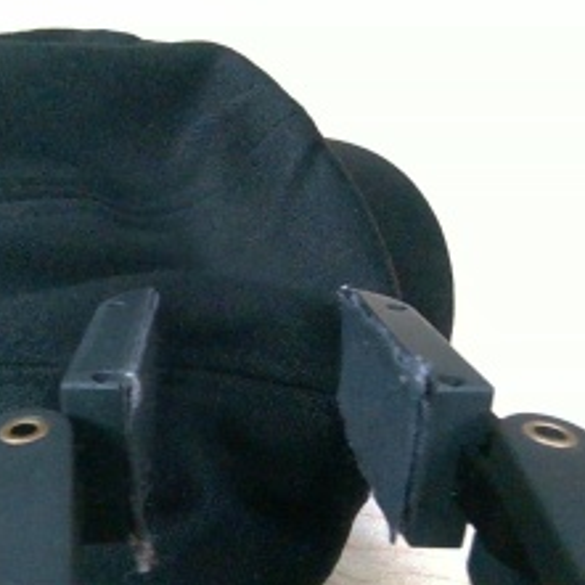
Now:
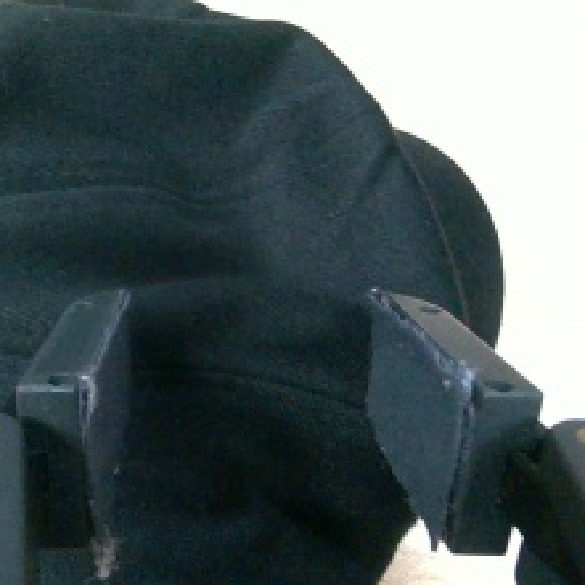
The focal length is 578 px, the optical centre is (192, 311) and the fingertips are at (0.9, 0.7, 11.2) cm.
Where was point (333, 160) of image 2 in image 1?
[263, 162]
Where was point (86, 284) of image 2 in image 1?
[21, 292]
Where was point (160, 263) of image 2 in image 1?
[96, 270]
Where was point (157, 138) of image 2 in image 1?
[91, 156]
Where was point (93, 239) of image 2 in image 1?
[27, 250]
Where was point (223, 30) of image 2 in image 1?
[148, 52]
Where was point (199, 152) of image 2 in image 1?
[136, 167]
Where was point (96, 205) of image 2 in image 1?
[29, 217]
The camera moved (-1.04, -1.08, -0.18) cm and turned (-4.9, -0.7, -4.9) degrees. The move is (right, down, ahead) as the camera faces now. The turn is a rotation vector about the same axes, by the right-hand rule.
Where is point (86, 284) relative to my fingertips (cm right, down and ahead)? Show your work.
Match in image 1: (21, 292)
Lens distortion: small
Corrected for the turn = (21, 292) rotated by (4.9, 0.7, 4.9) degrees = (32, 228)
Parallax in y = 228 − 284 = -56 px
Pixels from centre = 228 − 311 = -83 px
Depth = (focal length × move down − pixels from centre × move ahead) / parallax = (578 × (-1.08) − (-83) × (-0.18)) / (-56) = (-624.24 − 14.94) / (-56) = -639.18 / (-56) = 11.4 cm
Right of the camera = (x − centre x) × depth / focal length = (86 − 192) × 11.4 / 578 = -2.1 cm
Down from the camera = (y − centre y) × depth / focal length = (284 − 311) × 11.4 / 578 = -0.5 cm
Offset = (right, down, depth) − fingertips = (-2.1, -0.5, 11.4) − (0.9, 0.7, 11.2) = (-3.0, -1.2, 0.2) cm
Would the fingertips close on that exact spot? maybe
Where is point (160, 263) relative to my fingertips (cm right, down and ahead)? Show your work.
Match in image 1: (96, 270)
Lens distortion: small
Corrected for the turn = (96, 270) rotated by (4.9, 0.7, 4.9) degrees = (108, 212)
Parallax in x = 108 − 160 = -52 px
Pixels from centre = 108 − 192 = -84 px
Depth = (focal length × move right − pixels from centre × move ahead) / parallax = (578 × (-1.04) − (-84) × (-0.18)) / (-52) = (-601.12 − 15.12) / (-52) = -616.24 / (-52) = 11.9 cm
Right of the camera = (x − centre x) × depth / focal length = (160 − 192) × 11.9 / 578 = -0.7 cm
Down from the camera = (y − centre y) × depth / focal length = (263 − 311) × 11.9 / 578 = -1.0 cm
Offset = (right, down, depth) − fingertips = (-0.7, -1.0, 11.9) − (0.9, 0.7, 11.2) = (-1.6, -1.7, 0.7) cm
Would the fingertips close on that exact spot? maybe
